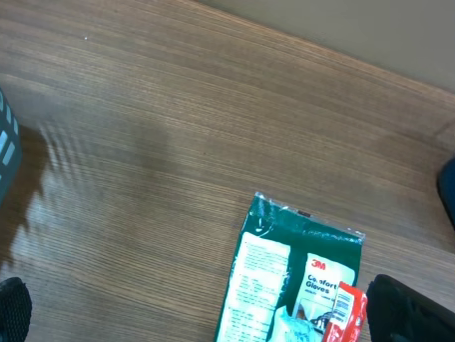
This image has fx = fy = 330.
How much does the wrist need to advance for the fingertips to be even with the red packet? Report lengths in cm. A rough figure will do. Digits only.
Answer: 15
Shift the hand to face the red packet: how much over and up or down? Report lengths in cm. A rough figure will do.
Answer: right 15, down 20
